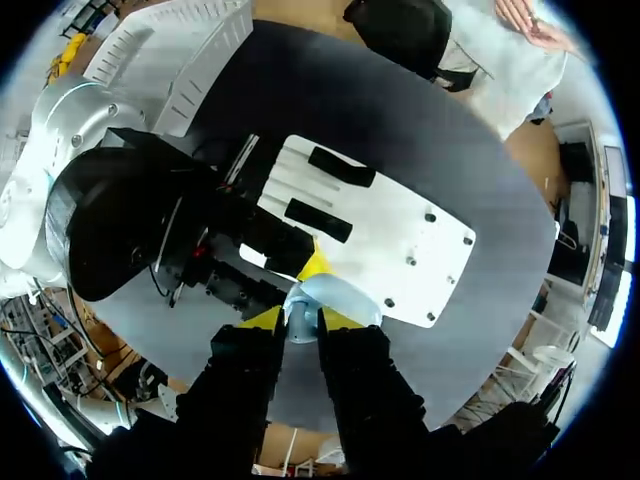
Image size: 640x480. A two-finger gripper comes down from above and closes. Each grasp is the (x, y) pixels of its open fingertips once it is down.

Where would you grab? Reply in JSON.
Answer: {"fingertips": [[301, 155], [373, 185]]}

